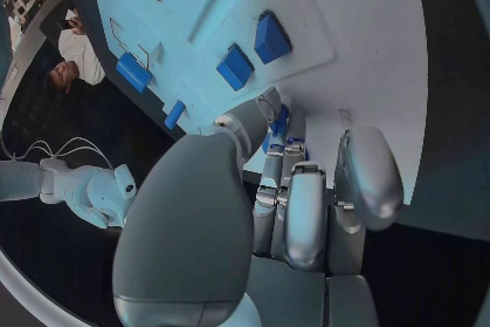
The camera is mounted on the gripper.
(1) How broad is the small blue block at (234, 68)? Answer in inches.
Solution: 0.9in
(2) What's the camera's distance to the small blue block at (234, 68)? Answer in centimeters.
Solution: 10.4cm
